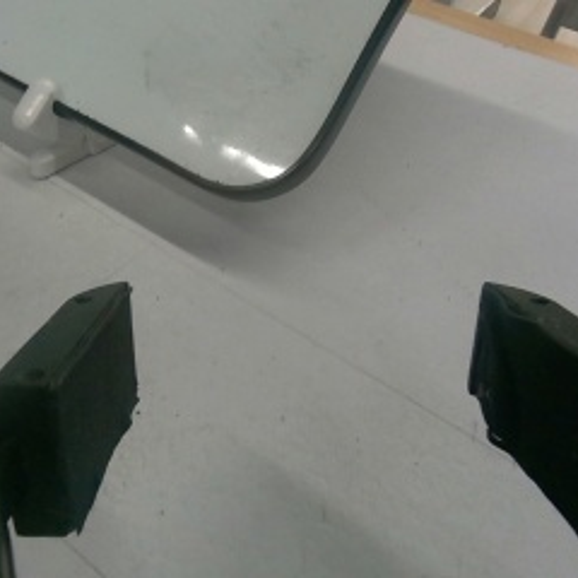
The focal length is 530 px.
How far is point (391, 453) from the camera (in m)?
0.15
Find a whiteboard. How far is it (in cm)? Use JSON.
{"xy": [217, 78], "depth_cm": 18.7}
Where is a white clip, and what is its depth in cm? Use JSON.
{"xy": [75, 140], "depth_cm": 22.6}
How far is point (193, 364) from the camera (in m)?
0.17
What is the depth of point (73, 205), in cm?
21.4
